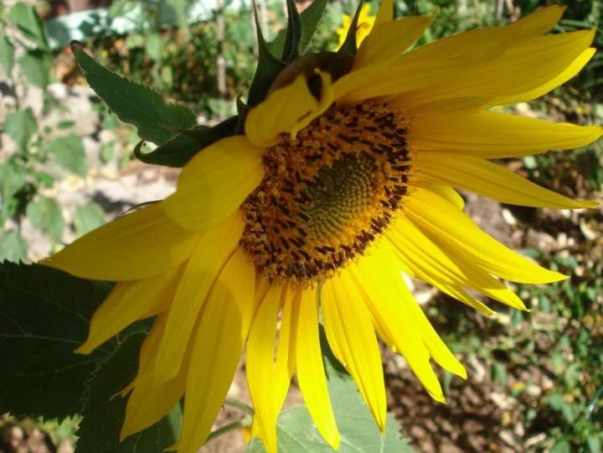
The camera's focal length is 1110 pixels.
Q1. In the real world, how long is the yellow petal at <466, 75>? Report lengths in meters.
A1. Roughly 0.095 meters.

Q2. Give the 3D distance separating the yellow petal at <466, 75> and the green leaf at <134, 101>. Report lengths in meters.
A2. About 0.124 meters apart.

